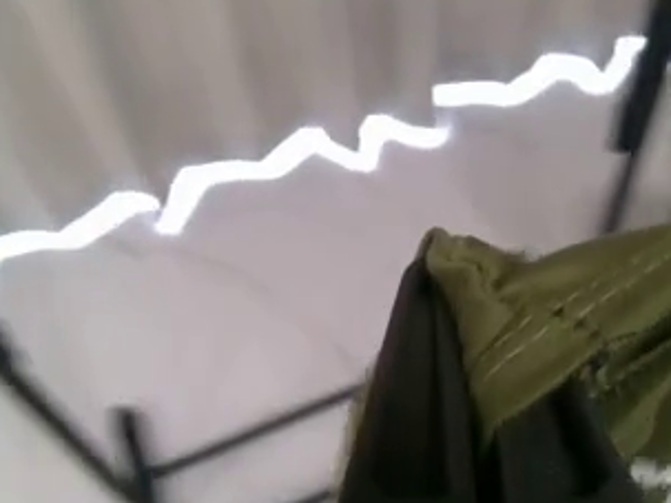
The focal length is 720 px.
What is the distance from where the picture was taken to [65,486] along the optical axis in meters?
1.108

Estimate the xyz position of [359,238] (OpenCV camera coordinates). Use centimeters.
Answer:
(5.1, -2.5, 137.1)

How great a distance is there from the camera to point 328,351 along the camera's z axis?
1.214m

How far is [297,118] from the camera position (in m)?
1.449

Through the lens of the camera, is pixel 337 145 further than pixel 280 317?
Yes

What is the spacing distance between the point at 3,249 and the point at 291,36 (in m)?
0.672

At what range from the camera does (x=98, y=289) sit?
1.348 metres

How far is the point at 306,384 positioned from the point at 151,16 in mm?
648

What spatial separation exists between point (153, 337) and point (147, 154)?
1.114ft

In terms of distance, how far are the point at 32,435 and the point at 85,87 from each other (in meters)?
0.572

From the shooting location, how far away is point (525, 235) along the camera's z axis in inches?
52.57

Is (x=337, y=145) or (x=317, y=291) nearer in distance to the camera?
(x=317, y=291)

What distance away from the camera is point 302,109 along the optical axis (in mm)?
1441

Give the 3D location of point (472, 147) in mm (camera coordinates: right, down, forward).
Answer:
(294, -219, 1503)

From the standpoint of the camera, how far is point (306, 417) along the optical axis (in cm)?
113.5

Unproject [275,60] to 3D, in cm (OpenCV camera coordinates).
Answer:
(-10.3, -34.7, 133.8)

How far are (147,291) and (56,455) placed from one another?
32.8cm

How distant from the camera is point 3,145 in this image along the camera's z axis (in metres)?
1.265

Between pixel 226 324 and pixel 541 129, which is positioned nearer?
pixel 226 324

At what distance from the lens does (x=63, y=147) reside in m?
1.308

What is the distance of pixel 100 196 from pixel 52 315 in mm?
245
